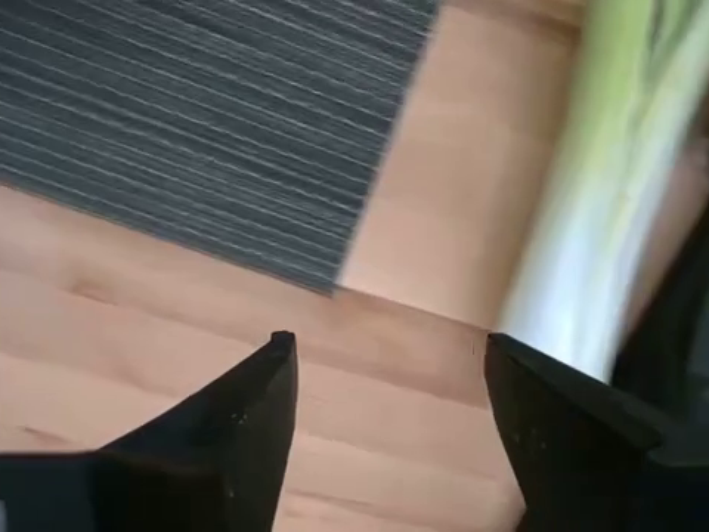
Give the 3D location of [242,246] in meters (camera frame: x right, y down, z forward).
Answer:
(-0.053, -0.009, 0.226)

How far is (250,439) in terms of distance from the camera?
0.069 meters

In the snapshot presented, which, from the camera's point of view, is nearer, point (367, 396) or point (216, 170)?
point (216, 170)

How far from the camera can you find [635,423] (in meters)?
0.066

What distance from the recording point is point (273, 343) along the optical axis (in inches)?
3.92

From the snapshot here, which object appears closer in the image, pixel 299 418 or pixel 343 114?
pixel 343 114

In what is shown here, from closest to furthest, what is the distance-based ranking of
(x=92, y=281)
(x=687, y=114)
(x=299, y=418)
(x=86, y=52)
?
(x=687, y=114) < (x=86, y=52) < (x=92, y=281) < (x=299, y=418)

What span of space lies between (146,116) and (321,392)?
15.7 cm

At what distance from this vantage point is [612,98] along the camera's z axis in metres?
0.174

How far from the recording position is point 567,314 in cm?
19.5

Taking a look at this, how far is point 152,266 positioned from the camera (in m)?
0.230

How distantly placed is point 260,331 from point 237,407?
0.575ft

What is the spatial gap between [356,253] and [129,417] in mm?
157

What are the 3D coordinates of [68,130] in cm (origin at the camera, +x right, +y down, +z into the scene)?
(-12.5, -5.9, 20.9)

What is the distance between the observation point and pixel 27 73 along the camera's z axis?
0.200 m

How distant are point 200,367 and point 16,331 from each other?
0.310 feet

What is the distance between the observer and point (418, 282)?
0.760ft

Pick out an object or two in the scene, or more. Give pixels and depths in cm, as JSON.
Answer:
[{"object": "leek", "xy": [607, 192], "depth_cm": 18.1}]
